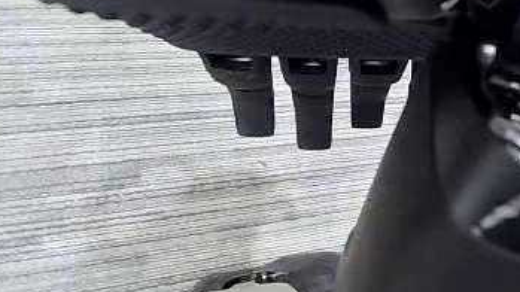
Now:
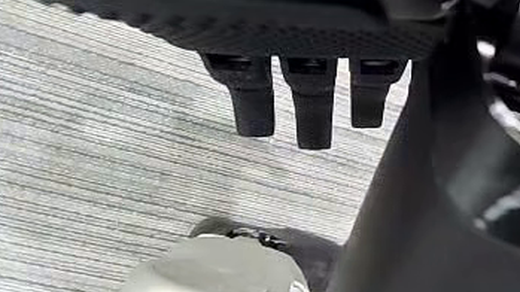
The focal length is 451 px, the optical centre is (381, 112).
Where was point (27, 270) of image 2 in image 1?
out of view
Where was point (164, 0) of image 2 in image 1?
on the gripper
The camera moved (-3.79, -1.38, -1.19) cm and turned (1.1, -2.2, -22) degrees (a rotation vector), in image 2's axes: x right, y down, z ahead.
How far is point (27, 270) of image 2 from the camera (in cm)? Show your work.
Match in image 1: out of view, so can't triangulate
Depth by eye ≈ 52.0 cm
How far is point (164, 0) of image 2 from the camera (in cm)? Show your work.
Match in image 1: it moves with the camera, so can't triangulate
Depth by eye ≈ 6.8 cm
